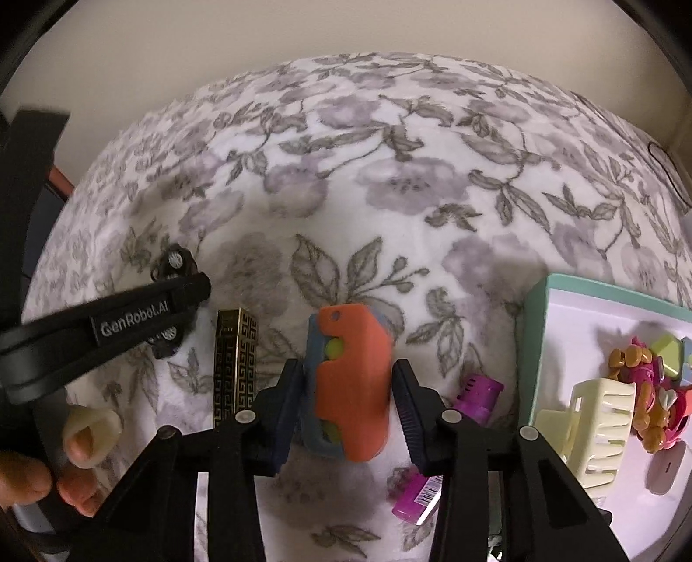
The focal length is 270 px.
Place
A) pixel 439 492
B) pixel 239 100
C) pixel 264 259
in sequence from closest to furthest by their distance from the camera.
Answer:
pixel 439 492 → pixel 264 259 → pixel 239 100

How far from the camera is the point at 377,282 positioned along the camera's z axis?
5.69 inches

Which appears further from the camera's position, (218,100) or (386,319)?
(218,100)

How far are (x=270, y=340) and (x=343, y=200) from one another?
0.324ft

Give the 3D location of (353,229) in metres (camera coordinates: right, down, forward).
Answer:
(0.004, -0.031, 0.160)

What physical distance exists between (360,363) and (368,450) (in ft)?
0.123

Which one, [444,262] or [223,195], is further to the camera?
[223,195]

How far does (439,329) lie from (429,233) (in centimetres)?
5.7

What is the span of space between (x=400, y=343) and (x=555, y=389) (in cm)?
9.1

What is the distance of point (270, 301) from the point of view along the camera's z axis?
0.151m

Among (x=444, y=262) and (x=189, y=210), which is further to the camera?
(x=189, y=210)

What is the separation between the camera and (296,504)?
4.00 inches

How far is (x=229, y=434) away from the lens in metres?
0.064

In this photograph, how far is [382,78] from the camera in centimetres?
24.1

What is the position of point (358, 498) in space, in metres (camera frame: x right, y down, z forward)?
(0.007, 0.106, 0.100)

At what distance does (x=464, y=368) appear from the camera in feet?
0.389

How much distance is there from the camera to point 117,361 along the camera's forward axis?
0.154 metres

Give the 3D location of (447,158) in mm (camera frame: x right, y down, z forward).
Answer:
(74, -90, 172)

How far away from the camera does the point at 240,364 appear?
12.2cm

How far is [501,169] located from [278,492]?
25.1 cm

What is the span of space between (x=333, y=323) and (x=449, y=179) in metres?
0.126

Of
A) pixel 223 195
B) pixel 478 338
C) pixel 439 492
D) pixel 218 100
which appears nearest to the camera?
pixel 439 492

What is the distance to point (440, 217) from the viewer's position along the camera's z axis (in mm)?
154
